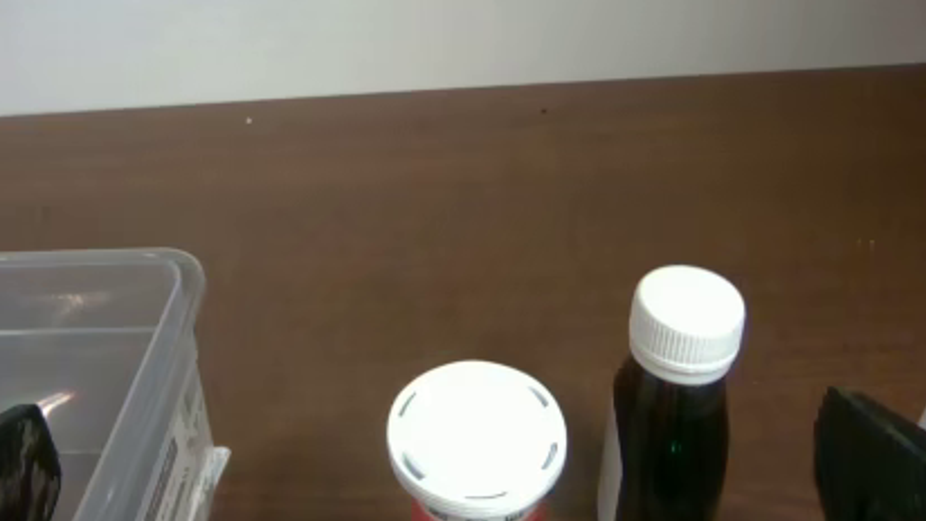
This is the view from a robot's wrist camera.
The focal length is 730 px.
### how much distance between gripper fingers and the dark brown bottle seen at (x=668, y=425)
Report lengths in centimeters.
about 14.1 cm

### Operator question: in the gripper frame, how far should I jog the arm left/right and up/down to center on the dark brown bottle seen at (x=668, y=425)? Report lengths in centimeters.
7.5 cm right; 8.0 cm down

